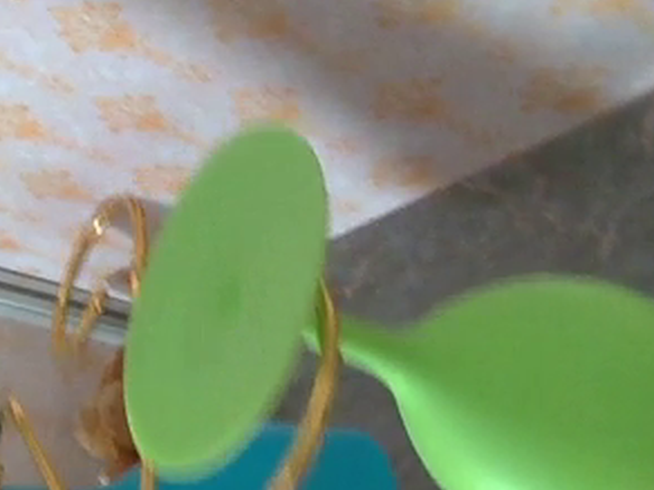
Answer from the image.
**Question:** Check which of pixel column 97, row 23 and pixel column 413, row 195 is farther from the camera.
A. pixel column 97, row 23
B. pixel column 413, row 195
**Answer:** B.

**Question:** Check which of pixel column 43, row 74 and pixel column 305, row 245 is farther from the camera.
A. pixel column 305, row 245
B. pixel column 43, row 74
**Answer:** B.

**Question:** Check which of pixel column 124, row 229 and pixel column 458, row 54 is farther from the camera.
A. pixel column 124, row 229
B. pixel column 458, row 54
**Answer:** A.

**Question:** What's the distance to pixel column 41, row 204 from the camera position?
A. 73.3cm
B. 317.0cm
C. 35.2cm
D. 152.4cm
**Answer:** A.

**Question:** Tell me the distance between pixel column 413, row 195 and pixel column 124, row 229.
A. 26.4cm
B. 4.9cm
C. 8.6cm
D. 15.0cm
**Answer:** A.

